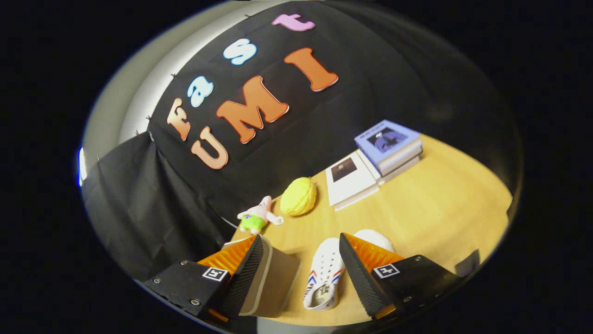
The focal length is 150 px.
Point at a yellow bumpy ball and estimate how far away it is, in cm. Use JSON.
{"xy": [299, 196], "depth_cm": 53.0}
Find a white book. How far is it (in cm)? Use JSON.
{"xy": [350, 179], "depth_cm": 49.3}
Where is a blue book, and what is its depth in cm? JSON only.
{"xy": [390, 143], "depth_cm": 38.8}
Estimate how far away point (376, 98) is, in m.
0.61
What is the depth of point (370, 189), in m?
0.41
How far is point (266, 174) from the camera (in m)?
0.92
